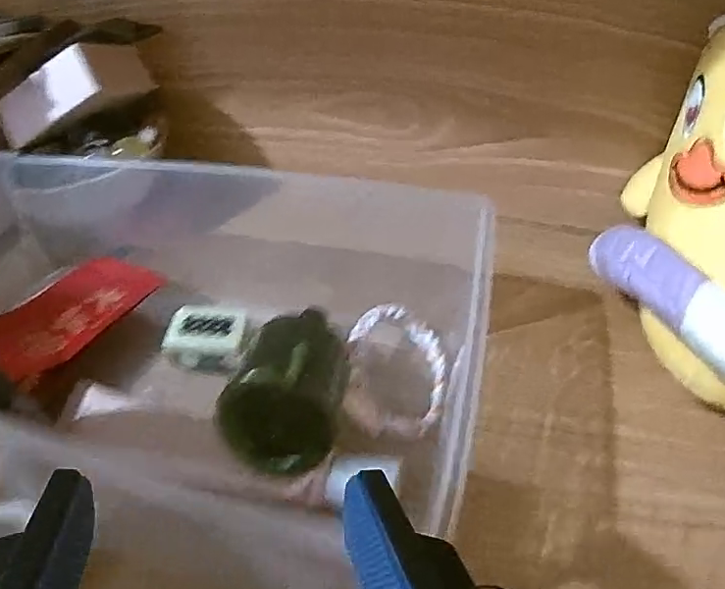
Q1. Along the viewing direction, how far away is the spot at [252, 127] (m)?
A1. Approximately 0.368m.

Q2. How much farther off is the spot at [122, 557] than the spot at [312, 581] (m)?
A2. by 0.036m

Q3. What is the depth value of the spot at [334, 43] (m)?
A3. 0.326m or so.

